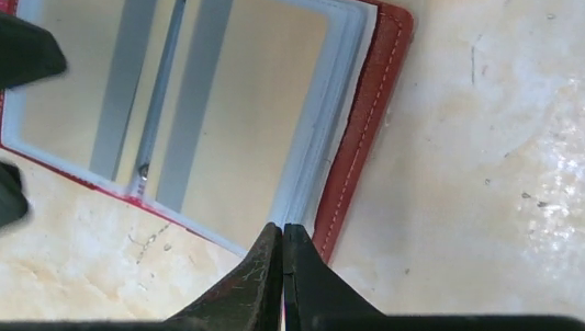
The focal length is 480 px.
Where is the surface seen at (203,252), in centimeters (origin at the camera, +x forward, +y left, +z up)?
(19.6, 3.7, -3.6)

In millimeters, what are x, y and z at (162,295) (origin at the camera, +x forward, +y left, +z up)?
(207, 56, -57)

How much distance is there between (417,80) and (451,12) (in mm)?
24

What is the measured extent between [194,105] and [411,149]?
79 mm

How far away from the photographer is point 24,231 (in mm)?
224

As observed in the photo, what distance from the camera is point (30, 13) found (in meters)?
0.188

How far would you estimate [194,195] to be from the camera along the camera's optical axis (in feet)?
0.599

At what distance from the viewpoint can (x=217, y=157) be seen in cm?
17.6

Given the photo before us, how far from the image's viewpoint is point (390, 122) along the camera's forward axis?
0.535 feet

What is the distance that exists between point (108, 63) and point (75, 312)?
12.1 centimetres

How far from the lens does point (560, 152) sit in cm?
14.9

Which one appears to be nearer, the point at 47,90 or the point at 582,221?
the point at 582,221

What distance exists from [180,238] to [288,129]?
0.231ft

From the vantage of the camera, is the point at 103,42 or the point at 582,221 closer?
the point at 582,221

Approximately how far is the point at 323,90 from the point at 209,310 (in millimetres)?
96

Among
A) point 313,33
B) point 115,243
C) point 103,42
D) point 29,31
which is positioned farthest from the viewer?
point 115,243

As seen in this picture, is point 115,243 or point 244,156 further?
point 115,243

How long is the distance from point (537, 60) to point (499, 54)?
11mm

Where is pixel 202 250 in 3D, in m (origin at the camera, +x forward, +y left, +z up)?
(0.196, 0.037, -0.035)

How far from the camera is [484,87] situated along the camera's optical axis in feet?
0.499

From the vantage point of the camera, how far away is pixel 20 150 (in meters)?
0.204

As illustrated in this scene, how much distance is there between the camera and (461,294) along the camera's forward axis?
0.167 m

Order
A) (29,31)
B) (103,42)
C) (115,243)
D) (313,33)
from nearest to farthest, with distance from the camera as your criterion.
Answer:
(29,31) → (313,33) → (103,42) → (115,243)
